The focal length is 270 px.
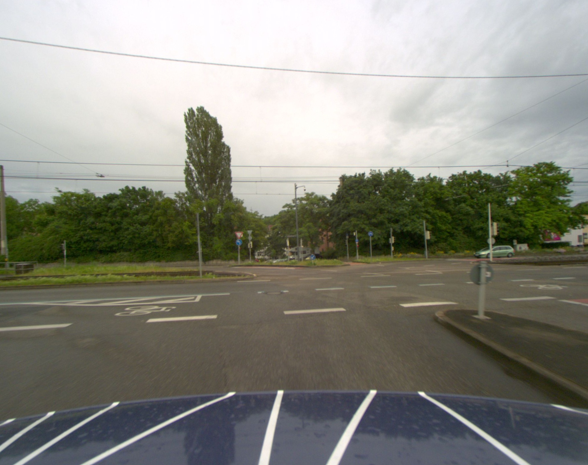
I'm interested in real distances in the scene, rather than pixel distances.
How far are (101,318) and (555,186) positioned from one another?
58.1 meters

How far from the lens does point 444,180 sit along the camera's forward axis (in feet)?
156

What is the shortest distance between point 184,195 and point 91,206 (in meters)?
11.1

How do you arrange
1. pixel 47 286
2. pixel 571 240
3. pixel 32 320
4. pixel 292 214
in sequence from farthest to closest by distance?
pixel 571 240, pixel 292 214, pixel 47 286, pixel 32 320

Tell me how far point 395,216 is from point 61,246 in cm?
4310

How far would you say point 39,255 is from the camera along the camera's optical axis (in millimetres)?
31405

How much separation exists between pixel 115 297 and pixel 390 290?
9905mm

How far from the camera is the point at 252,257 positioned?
4084 centimetres

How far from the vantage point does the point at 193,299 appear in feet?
28.4

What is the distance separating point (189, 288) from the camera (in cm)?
1104

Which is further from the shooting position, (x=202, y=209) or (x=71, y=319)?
(x=202, y=209)

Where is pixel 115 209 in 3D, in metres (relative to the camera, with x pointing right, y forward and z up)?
(-22.20, 33.15, 2.74)

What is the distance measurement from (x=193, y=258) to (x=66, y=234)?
1507 cm

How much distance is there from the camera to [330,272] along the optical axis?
706 inches

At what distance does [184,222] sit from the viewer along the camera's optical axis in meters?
36.1

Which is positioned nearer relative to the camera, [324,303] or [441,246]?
[324,303]

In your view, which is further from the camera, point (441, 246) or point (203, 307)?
point (441, 246)

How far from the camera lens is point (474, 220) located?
45530 millimetres

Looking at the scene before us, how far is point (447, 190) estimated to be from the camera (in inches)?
1670

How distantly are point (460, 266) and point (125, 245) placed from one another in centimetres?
3603

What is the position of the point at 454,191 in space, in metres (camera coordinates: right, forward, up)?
(24.82, 44.74, 6.21)

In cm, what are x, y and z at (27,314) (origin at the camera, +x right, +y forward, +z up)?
(-721, 691, -220)

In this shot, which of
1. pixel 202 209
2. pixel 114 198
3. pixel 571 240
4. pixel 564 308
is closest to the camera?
pixel 564 308
